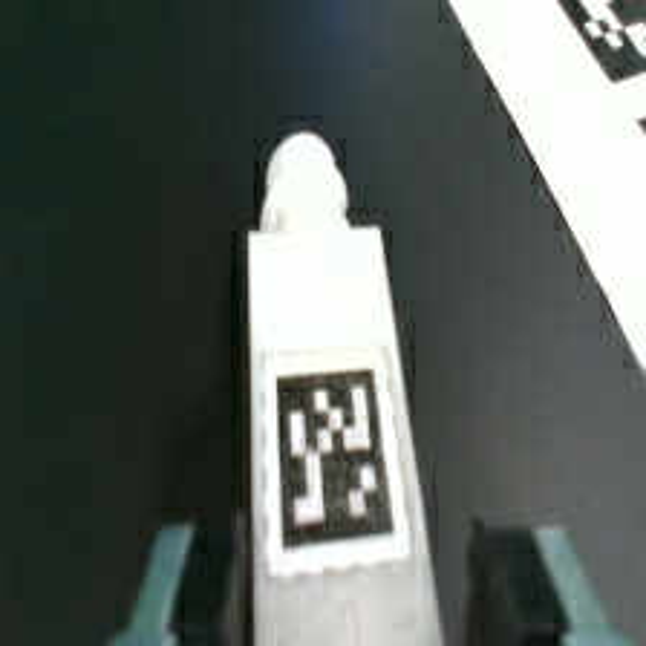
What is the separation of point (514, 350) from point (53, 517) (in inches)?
4.87

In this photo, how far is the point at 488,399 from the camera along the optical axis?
128 mm

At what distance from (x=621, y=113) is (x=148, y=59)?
7.25 inches

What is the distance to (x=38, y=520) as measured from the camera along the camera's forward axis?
0.105m

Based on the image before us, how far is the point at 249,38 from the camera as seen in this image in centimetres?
17.8

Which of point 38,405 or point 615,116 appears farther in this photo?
point 615,116

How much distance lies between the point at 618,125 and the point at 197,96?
0.162m

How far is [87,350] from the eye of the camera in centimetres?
12.2

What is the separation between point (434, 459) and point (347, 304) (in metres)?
0.040

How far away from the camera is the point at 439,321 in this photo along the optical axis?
0.136m

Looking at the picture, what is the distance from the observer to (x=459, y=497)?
0.116 m

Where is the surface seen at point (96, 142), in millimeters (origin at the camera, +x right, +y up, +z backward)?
(-76, 32, -150)

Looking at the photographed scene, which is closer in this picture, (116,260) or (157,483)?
(157,483)

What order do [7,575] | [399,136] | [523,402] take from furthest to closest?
1. [399,136]
2. [523,402]
3. [7,575]

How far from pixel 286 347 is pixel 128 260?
0.067 metres

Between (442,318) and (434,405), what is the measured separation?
18 mm

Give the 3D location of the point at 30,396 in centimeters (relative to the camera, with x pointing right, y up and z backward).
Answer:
(-7.5, -1.1, -11.6)

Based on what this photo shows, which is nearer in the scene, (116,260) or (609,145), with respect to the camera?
(116,260)

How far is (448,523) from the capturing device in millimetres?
113

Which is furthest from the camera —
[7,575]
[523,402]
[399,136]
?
[399,136]

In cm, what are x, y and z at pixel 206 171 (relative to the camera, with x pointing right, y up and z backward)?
(-4.0, 2.7, -15.0)

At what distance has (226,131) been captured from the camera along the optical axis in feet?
0.518

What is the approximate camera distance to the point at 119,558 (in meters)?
0.103
